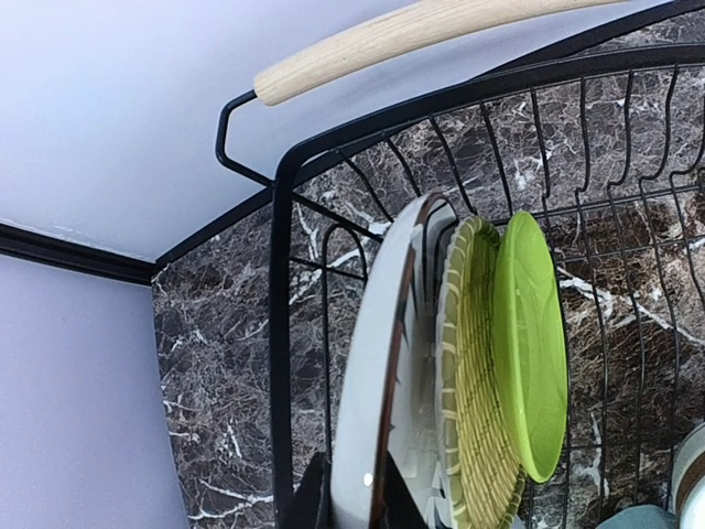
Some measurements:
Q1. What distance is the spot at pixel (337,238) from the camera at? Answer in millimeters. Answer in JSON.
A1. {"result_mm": 359}

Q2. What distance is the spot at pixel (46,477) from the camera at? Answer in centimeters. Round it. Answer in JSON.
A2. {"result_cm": 31}

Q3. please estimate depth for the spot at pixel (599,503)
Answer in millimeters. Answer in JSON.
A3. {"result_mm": 197}

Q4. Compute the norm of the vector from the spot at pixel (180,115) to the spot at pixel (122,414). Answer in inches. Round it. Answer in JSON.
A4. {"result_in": 16}

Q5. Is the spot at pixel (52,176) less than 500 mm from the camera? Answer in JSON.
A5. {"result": true}

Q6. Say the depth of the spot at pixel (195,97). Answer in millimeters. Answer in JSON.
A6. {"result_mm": 291}

